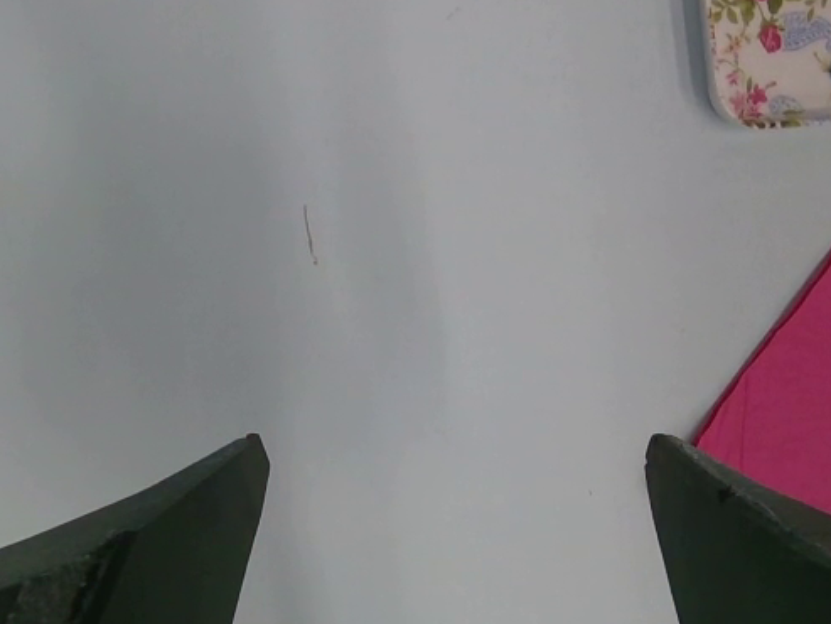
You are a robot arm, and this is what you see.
Could you estimate how far the floral tray at (782, 22) is from the fingertips of the gripper?
a) 17.8 inches b) 12.0 inches
-> b
